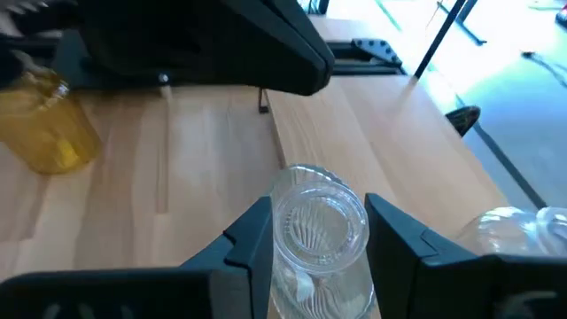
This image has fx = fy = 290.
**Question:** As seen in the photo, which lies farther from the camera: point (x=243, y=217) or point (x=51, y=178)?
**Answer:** Point (x=51, y=178)

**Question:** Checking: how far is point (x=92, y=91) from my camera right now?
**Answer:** 32.8 cm

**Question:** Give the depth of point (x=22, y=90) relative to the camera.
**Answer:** 20.6 cm

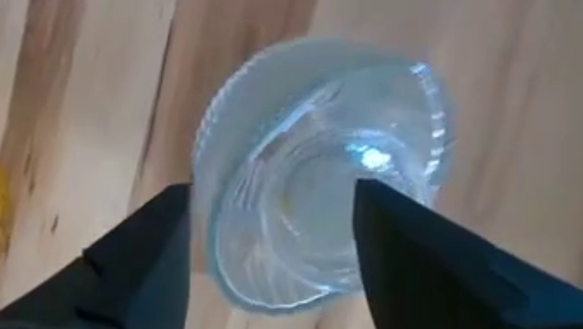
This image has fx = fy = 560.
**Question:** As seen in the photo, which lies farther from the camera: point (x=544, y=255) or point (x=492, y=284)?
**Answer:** Point (x=544, y=255)

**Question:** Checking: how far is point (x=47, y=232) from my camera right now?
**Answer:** 18.2 cm

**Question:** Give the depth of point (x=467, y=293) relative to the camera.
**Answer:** 6.8 cm

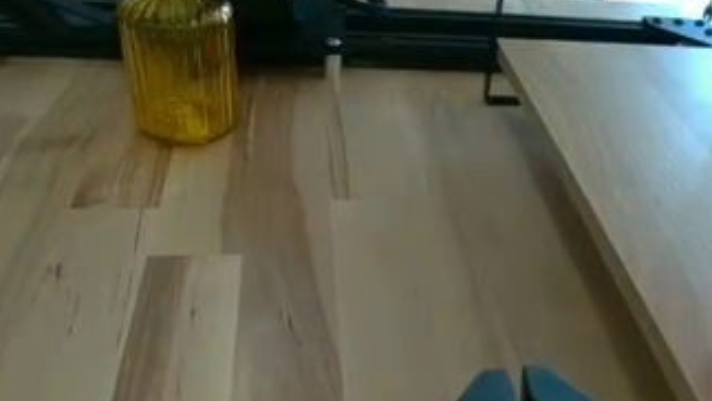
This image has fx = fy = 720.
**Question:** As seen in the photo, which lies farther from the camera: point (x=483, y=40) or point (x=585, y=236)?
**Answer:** Point (x=483, y=40)

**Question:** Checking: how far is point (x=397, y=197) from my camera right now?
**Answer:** 40.5 cm

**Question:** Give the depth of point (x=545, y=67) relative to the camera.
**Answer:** 45.8 cm

